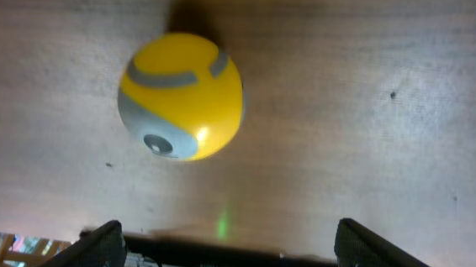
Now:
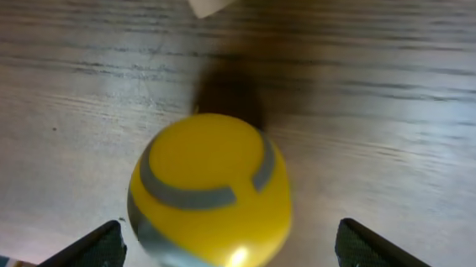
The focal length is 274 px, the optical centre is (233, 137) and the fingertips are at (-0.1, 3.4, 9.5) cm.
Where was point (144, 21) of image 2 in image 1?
out of view
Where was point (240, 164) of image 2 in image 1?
[201, 60]
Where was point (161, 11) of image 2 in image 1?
out of view
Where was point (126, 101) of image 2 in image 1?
[110, 37]
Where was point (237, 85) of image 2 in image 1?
[199, 13]
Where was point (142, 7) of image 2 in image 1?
out of view
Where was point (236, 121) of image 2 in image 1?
[199, 37]
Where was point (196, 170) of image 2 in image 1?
[169, 65]
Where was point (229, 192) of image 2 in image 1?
[192, 75]
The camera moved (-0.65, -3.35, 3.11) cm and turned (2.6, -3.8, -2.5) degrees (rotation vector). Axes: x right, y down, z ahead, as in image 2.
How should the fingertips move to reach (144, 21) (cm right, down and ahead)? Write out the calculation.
Same point in image 1: out of view, so can't triangulate
Depth by eye ≈ 8.8 cm
Right of the camera = (x - centre x) × depth / focal length = (144 - 233) × 8.8 / 274 = -2.9 cm
Down from the camera = (y - centre y) × depth / focal length = (21 - 137) × 8.8 / 274 = -3.7 cm
From the fingertips = (right, down, depth) - fingertips = (-2.9, -3.7, 8.8) - (-0.1, 3.4, 9.5) = (-2.8, -7.1, -0.7) cm
Between the fingers? no
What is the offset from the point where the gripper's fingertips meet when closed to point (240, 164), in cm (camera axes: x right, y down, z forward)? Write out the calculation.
Same point in image 1: (201, 60)
Lens distortion: small
Corrected for the turn = (201, 60) rotated by (-2.6, 3.8, 2.5) degrees = (223, 73)
Disparity in y = 73 - 164 = -91 px
Pixels from centre = 73 - 137 = -64 px
Depth = (focal length × move down - pixels from centre × move ahead) / disparity = (274 × (-3.35) - (-64) × 3.11) / (-91) = (-917.9 - (-199.04)) / (-91) = -718.86 / (-91) = 7.9 cm
Right of the camera = (x - centre x) × depth / focal length = (240 - 233) × 7.9 / 274 = 0.2 cm
Down from the camera = (y - centre y) × depth / focal length = (164 - 137) × 7.9 / 274 = 0.8 cm
From the fingertips = (right, down, depth) - fingertips = (0.2, 0.8, 7.9) - (-0.1, 3.4, 9.5) = (0.3, -2.6, -1.6) cm
Between the fingers? no
